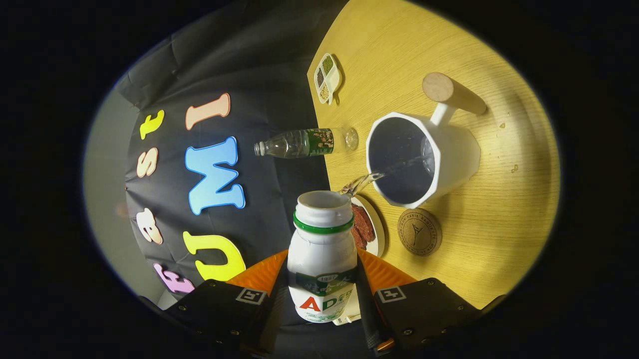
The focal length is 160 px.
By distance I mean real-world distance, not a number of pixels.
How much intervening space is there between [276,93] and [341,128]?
0.570 m

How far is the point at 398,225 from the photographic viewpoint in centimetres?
27.0

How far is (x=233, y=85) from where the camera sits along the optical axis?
64.3cm

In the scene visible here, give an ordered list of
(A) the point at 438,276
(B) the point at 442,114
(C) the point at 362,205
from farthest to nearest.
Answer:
(C) the point at 362,205
(A) the point at 438,276
(B) the point at 442,114

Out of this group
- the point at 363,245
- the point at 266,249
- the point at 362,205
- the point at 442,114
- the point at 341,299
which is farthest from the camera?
the point at 266,249

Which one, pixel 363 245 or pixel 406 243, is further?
pixel 363 245

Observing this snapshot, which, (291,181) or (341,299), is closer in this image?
(341,299)

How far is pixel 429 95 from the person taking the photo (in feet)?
0.232

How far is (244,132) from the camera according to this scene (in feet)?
2.128

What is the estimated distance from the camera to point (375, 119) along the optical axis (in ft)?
0.966

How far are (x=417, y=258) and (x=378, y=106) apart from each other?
33.8cm

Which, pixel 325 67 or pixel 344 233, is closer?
pixel 344 233

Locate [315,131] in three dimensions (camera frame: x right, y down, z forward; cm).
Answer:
(-1.8, -13.6, 34.1)

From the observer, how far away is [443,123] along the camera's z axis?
3.54 inches

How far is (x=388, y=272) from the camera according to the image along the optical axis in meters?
0.094

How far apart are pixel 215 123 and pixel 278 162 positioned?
0.423 m

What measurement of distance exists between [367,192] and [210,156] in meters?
0.691

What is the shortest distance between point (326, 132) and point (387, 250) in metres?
0.337

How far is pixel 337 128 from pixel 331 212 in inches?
12.96

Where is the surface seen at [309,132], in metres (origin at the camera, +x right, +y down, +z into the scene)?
(-0.030, -0.131, 0.334)

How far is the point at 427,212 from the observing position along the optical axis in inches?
8.08

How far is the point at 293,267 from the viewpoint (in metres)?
0.105

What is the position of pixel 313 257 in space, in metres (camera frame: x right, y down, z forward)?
(-0.007, 0.055, 0.099)
